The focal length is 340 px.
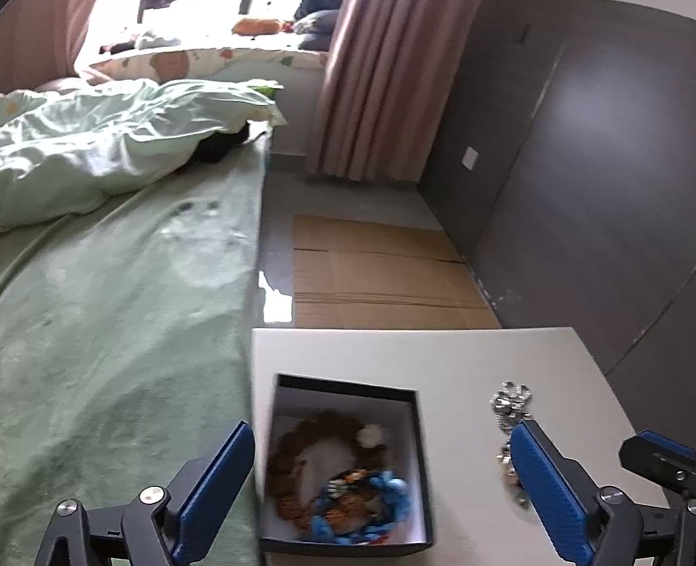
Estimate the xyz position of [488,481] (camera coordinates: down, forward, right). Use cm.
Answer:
(16.8, 24.0, 11.9)

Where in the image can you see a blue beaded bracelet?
(372, 503)

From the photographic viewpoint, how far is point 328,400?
0.785ft

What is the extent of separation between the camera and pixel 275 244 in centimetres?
120.8

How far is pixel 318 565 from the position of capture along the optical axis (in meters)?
0.171

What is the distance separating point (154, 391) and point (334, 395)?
6.20 inches

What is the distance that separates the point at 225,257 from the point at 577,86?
1.049 metres

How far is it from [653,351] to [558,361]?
42.8 centimetres

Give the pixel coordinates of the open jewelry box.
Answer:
(347,469)

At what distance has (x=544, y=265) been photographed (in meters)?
0.900

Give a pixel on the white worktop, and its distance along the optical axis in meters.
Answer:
(489, 352), 0.360 meters

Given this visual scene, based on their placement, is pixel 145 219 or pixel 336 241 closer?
pixel 145 219

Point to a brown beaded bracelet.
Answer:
(294, 453)

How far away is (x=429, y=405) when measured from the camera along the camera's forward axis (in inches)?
11.63

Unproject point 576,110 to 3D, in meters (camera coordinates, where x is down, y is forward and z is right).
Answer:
(-0.539, 0.753, 0.643)

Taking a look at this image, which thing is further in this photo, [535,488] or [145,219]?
[145,219]

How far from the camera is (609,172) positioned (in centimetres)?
66.1

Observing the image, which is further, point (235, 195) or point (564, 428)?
point (235, 195)

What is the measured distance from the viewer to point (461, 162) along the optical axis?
1387mm

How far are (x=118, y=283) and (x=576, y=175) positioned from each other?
104.7 centimetres

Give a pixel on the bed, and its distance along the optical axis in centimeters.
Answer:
(99, 330), 28.1 centimeters

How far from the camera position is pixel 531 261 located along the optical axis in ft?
3.154
